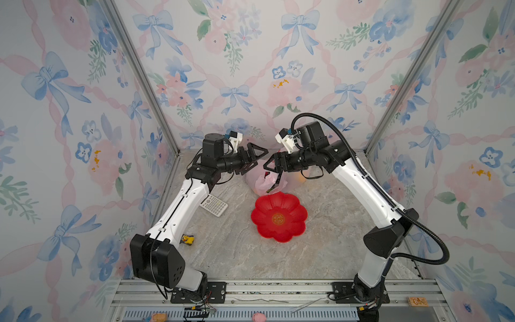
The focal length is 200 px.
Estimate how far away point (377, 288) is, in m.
0.636
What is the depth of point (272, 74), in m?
0.937
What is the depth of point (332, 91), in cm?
100.2
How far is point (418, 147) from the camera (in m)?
0.888
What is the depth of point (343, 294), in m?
0.749
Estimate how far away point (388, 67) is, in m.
0.905
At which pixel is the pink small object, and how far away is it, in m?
(258, 316), 0.691 m
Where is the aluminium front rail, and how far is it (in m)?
(415, 299), 0.734 m
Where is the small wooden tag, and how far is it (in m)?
(415, 301), 0.732 m
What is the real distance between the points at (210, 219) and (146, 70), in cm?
73.9
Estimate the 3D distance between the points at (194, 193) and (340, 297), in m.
0.664
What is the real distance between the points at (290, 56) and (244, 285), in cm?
97.3
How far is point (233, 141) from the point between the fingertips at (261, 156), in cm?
11.8
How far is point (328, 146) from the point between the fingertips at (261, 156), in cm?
27.2
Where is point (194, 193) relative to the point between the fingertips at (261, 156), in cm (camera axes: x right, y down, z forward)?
-17.4, 10.9, -22.7
